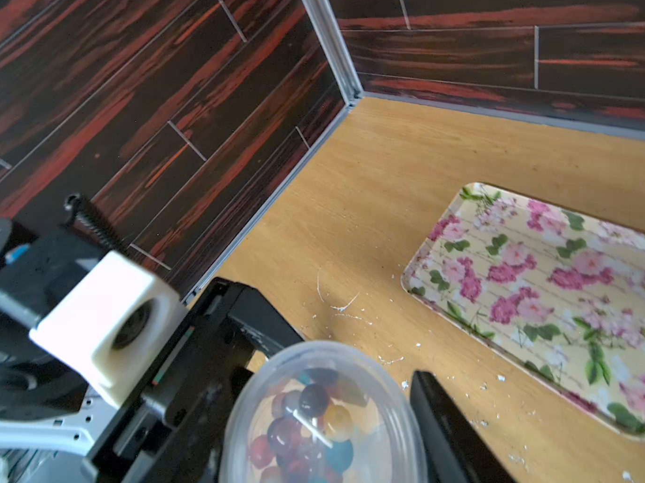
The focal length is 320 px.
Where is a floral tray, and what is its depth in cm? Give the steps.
Position in the image: (592, 301)
Endpoints: (525, 370), (593, 217)
Apparent size = √((593 - 525)² + (370 - 217)²) = 167 px
Actual size ≈ 21.0 cm
Depth = focal length × actual size / apparent size = 320 × 21.0 / 167 = 40.2 cm
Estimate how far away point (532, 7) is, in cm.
44.9
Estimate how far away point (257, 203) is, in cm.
83.4
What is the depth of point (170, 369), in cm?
15.8
